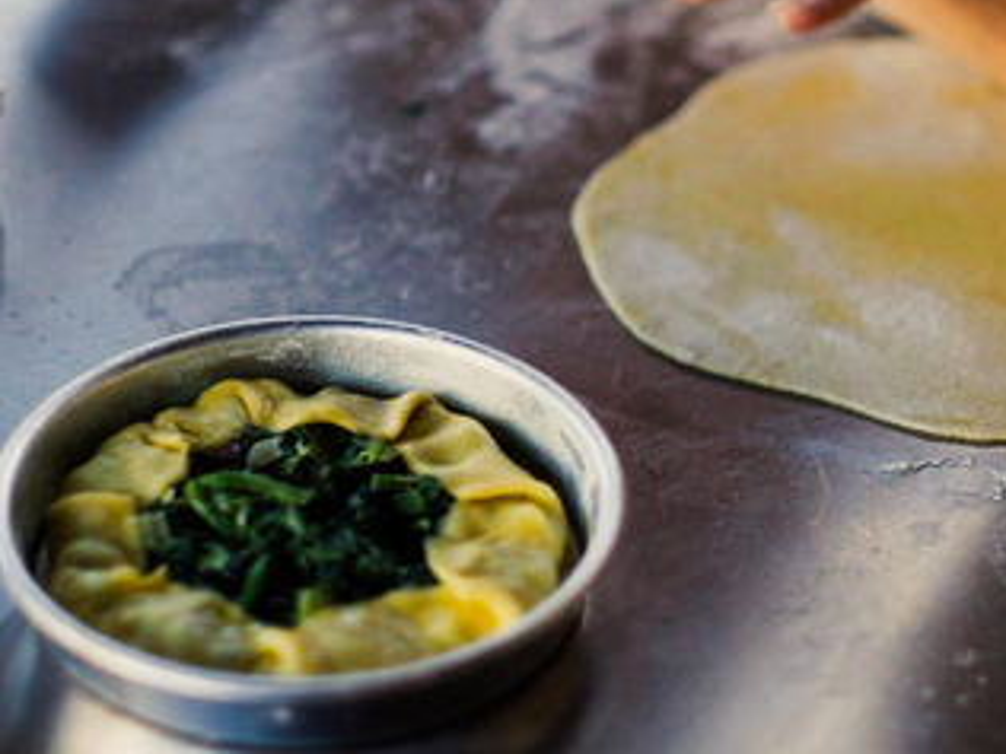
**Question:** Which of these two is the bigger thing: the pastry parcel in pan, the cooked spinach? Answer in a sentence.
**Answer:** If the pastry parcel in pan and the cooked spinach were placed side by side, the bigger would be the pastry parcel in pan.

